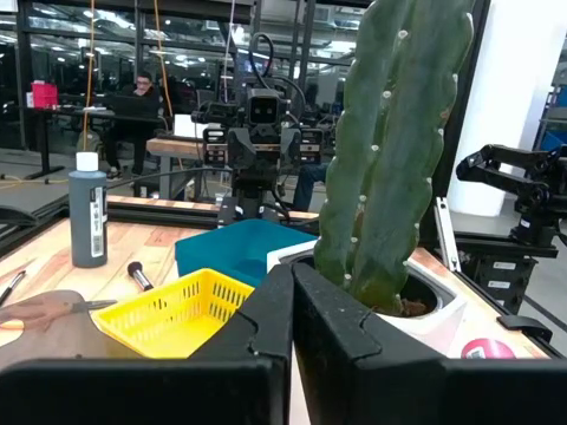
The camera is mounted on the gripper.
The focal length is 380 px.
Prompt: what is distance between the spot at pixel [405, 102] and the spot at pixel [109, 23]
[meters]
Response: Roughly 5.20 metres in a straight line.

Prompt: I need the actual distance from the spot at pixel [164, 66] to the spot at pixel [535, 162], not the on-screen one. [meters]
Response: Estimated: 4.58 metres.

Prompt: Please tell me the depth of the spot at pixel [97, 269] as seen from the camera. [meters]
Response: The depth is 0.53 metres.

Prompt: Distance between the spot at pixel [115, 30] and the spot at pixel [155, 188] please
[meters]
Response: Estimated: 2.96 metres.

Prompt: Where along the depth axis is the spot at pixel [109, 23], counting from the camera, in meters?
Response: Estimated at 4.43 metres.

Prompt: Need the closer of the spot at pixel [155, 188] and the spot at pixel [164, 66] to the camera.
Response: Looks like the spot at pixel [155, 188].

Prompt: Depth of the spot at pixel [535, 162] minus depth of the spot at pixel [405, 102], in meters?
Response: 0.44 metres more distance.

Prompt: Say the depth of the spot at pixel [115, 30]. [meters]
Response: It's about 4.46 metres away.

